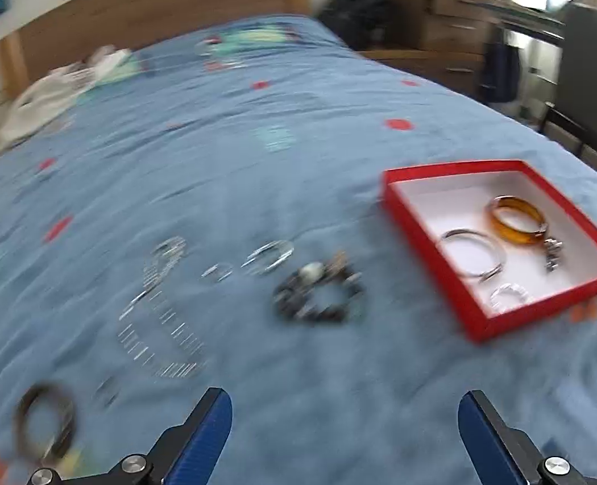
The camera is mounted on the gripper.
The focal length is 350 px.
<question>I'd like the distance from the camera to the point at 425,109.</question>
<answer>0.608 m</answer>
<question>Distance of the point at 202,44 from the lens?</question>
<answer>1.157 m</answer>
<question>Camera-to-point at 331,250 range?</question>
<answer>0.318 m</answer>
